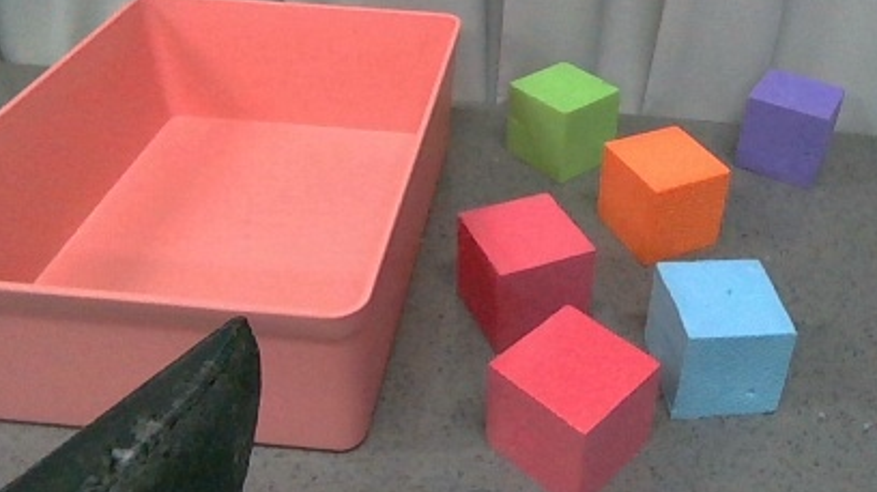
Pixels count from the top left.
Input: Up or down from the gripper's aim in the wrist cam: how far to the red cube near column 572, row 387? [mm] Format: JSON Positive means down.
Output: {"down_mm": 207}
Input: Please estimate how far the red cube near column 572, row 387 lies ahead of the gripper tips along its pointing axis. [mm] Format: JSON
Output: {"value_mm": 219}
